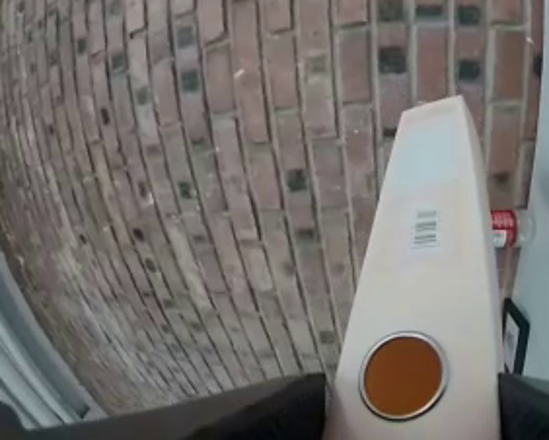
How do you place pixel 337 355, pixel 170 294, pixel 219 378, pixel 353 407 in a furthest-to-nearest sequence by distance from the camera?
pixel 219 378 > pixel 170 294 > pixel 337 355 > pixel 353 407

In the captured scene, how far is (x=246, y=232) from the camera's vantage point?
61.5 cm

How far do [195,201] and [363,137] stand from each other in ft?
1.17

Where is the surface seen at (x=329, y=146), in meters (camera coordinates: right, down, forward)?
(0.085, -0.121, 0.483)

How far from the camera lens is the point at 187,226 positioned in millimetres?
670

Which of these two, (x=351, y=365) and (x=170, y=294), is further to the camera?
(x=170, y=294)

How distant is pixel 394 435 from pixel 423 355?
2.7 centimetres

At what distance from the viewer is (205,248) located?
67.4 cm

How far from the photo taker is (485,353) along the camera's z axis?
6.7cm

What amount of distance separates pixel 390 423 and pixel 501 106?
0.47m

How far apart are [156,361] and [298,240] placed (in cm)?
71.9

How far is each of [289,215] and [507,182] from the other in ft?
1.29

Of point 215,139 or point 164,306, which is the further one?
point 164,306

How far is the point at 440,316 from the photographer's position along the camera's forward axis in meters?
0.08

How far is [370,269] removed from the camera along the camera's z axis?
109 millimetres

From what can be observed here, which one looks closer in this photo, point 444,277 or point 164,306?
point 444,277

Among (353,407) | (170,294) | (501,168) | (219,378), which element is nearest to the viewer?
(353,407)

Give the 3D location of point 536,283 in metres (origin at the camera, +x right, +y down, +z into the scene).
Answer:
(0.397, 0.101, 0.328)

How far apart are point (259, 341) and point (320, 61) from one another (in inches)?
24.70

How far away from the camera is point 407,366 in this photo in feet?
0.26

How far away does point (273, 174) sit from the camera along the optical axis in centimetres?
54.2

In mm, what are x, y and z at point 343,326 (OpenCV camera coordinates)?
(139, 234, 619)

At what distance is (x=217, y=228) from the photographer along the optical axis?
64.0cm
